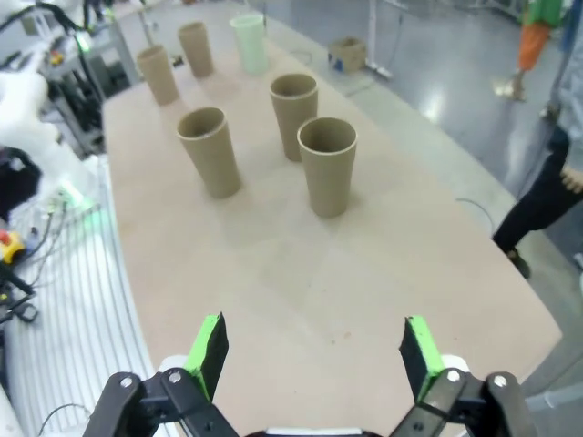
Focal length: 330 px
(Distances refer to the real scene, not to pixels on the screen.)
Euclidean distance the point at 244,284 to the point at 184,169: 314 millimetres
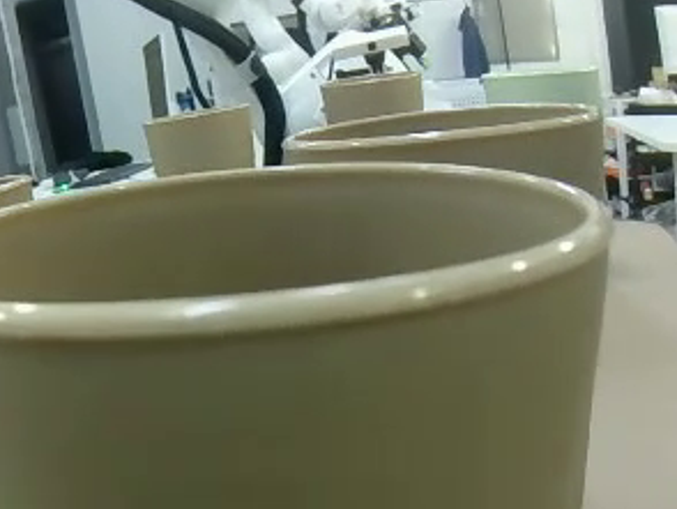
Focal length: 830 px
Euclidean distance the point at 90,219 to the point at 385,180: 43 millimetres
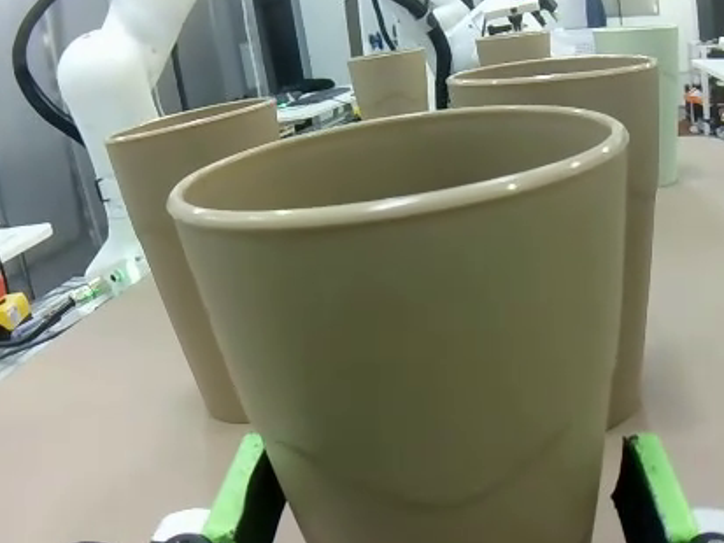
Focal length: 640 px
Euclidean distance the point at 253,389 to the point at 677,179: 607 millimetres
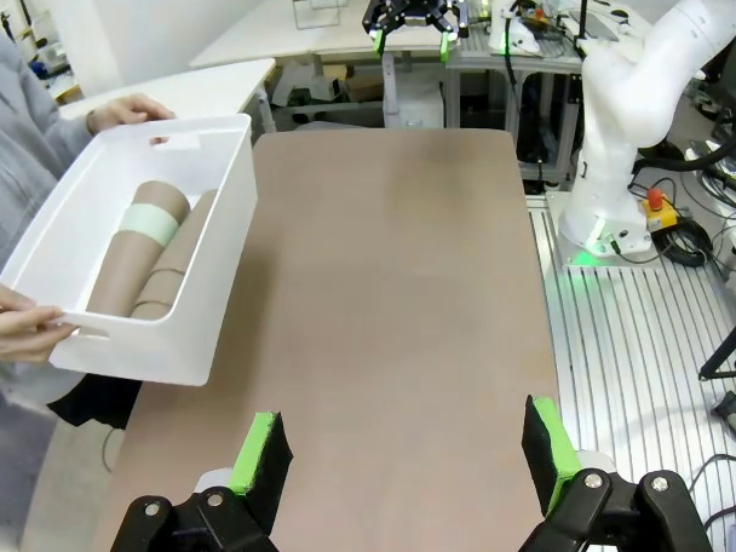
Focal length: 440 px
Euclidean distance the point at 667,400 to the point at 274,272: 728 millimetres
